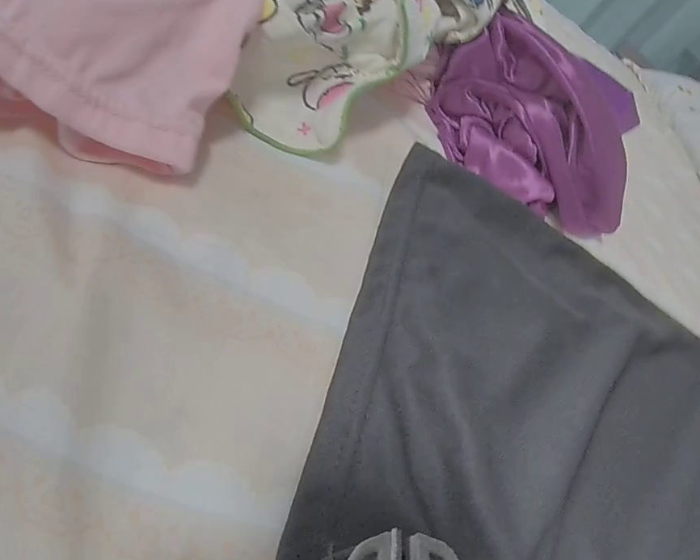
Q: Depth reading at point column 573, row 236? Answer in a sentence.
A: It's 28.1 cm away.
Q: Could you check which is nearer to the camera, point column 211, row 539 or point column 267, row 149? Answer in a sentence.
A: It's point column 211, row 539.
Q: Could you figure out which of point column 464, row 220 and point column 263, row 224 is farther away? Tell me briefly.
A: Farther: point column 464, row 220
